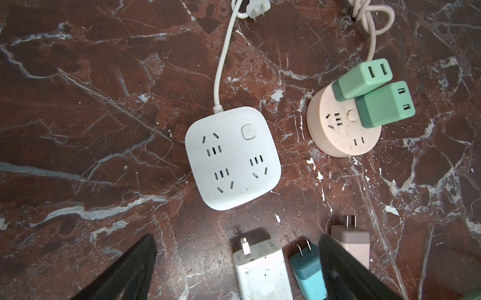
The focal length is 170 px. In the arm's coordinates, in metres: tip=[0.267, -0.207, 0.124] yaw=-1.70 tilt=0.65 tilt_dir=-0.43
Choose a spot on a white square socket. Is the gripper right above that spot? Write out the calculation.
White square socket: pixel (234, 164)
Where the gripper would land: (216, 208)
Error right in the image ~ 0.016 m
Error up in the image ~ 0.049 m
Image right, in the arm's axes = (cos(yaw), sin(yaw)) = (cos(-1.70), sin(-1.70)) = (-0.129, -0.992)
Image up, in the arm's axes = (-sin(yaw), cos(yaw)) = (0.992, -0.129)
Move = error right * image right + error up * image up = 0.016 * (-0.129, -0.992) + 0.049 * (0.992, -0.129) = (0.047, -0.022) m
Target = tip + move = (0.267, -0.207) + (0.047, -0.022) = (0.314, -0.229) m
Length of the move = sqrt(0.047**2 + (-0.022)**2) = 0.052 m
Lined up (within 0.02 m)? 0.052 >= 0.02, so no
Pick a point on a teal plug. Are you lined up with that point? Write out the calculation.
Teal plug: pixel (386, 105)
Where the gripper would land: (216, 208)
Error right in the image ~ 0.189 m
Error up in the image ~ 0.111 m
Image right, in the arm's axes = (cos(yaw), sin(yaw)) = (cos(-1.70), sin(-1.70)) = (-0.129, -0.992)
Image up, in the arm's axes = (-sin(yaw), cos(yaw)) = (0.992, -0.129)
Move = error right * image right + error up * image up = 0.189 * (-0.129, -0.992) + 0.111 * (0.992, -0.129) = (0.086, -0.202) m
Target = tip + move = (0.267, -0.207) + (0.086, -0.202) = (0.353, -0.409) m
Length of the move = sqrt(0.086**2 + (-0.202)**2) = 0.220 m
Lined up (within 0.02 m)? 0.220 >= 0.02, so no
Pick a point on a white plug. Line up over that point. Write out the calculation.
White plug: pixel (259, 263)
Where the gripper would land: (216, 208)
Error right in the image ~ 0.043 m
Error up in the image ~ -0.049 m
Image right, in the arm's axes = (cos(yaw), sin(yaw)) = (cos(-1.70), sin(-1.70)) = (-0.129, -0.992)
Image up, in the arm's axes = (-sin(yaw), cos(yaw)) = (0.992, -0.129)
Move = error right * image right + error up * image up = 0.043 * (-0.129, -0.992) + (-0.049) * (0.992, -0.129) = (-0.054, -0.036) m
Target = tip + move = (0.267, -0.207) + (-0.054, -0.036) = (0.213, -0.243) m
Length of the move = sqrt((-0.054)**2 + (-0.036)**2) = 0.065 m
Lined up before the move (within 0.02 m)? 0.065 >= 0.02, so no
